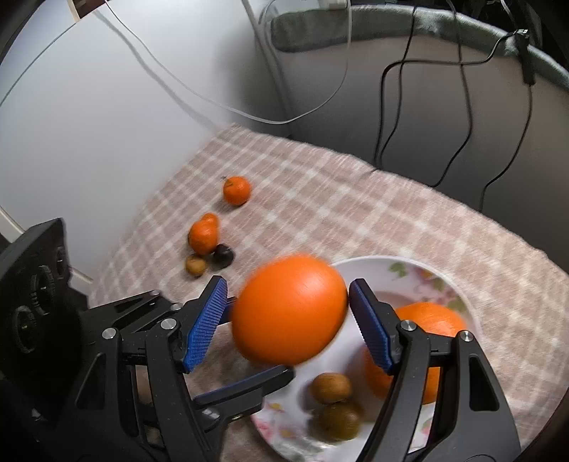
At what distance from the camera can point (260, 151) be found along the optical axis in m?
0.332

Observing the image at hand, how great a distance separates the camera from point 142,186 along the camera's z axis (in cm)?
34.8

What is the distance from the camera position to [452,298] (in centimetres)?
11.9

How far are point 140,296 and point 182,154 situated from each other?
32.9cm

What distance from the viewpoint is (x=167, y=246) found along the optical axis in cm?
27.3

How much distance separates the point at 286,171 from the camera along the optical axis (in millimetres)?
286

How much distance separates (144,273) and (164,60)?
356 millimetres

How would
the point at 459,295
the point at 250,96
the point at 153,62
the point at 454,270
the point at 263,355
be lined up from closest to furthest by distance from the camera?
1. the point at 263,355
2. the point at 459,295
3. the point at 454,270
4. the point at 153,62
5. the point at 250,96

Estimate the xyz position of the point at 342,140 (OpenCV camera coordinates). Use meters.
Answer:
(0.124, -0.182, 0.441)

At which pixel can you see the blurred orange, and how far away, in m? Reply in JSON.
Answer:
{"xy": [290, 313], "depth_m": 0.095}

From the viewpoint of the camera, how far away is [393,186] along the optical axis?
0.227 metres

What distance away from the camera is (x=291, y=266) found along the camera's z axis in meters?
0.109

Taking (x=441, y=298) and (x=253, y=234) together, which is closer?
(x=441, y=298)

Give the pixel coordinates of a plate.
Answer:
(459, 284)

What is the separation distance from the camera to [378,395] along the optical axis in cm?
9.5

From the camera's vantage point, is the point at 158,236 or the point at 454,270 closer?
the point at 454,270

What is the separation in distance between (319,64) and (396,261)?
1.202 feet

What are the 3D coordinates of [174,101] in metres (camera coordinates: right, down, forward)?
(-0.204, -0.225, 0.317)
